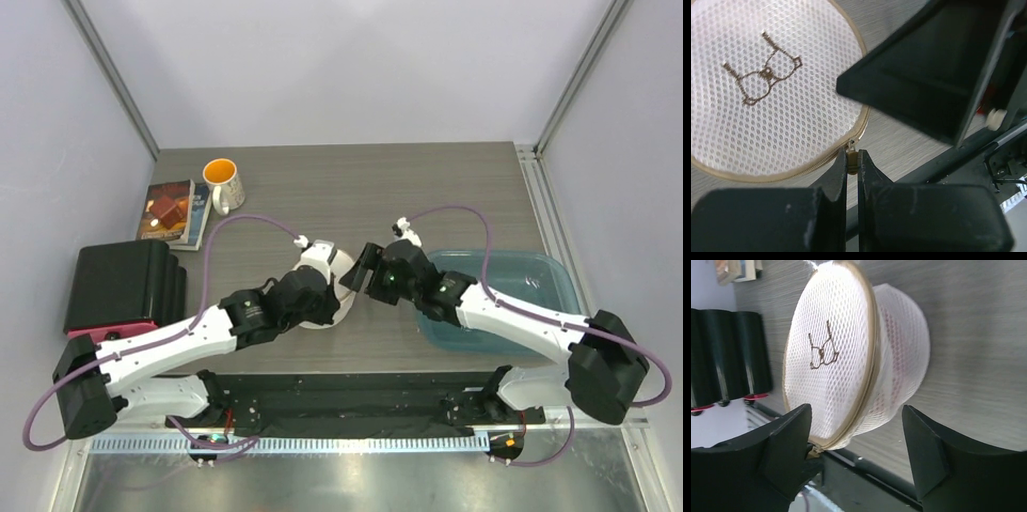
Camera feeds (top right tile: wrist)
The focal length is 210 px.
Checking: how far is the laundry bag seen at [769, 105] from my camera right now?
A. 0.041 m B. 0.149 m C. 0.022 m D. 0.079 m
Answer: B. 0.149 m
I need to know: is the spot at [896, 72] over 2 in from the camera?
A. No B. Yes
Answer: B. Yes
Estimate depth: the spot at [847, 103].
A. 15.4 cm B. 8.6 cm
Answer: A. 15.4 cm
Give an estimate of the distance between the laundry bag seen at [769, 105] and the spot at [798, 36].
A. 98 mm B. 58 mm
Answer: B. 58 mm
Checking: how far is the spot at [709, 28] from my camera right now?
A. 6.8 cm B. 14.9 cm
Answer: B. 14.9 cm
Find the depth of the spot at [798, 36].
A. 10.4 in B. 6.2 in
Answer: B. 6.2 in
